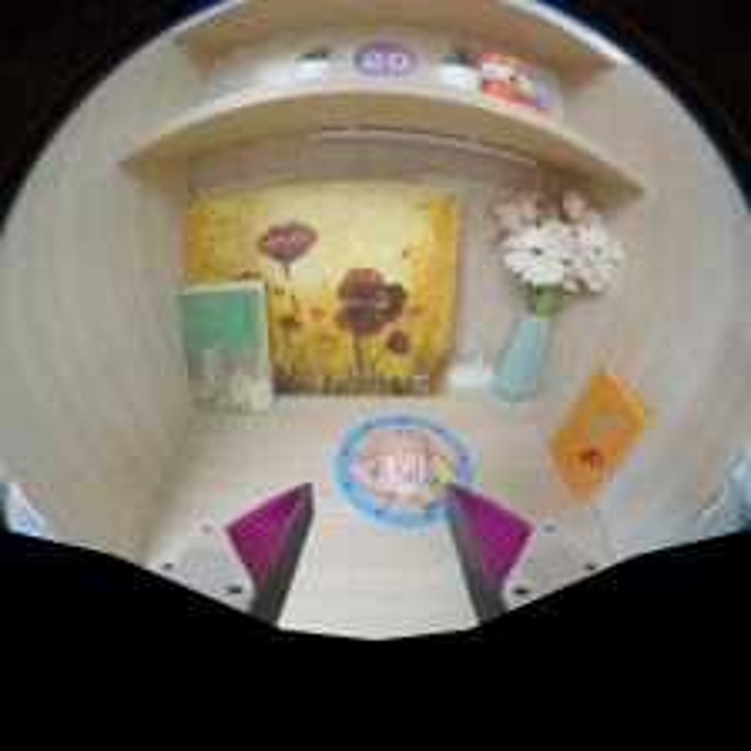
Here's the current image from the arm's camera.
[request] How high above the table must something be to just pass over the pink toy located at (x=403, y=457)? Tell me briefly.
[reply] It reaches 4.1 cm.
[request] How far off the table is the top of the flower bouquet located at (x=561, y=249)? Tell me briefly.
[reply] It reaches 41.8 cm.
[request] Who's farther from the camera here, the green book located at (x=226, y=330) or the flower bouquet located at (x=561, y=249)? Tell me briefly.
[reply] My answer is the green book.
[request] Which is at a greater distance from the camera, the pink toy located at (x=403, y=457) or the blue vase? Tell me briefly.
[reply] The blue vase is more distant.
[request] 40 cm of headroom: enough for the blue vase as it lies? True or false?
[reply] true
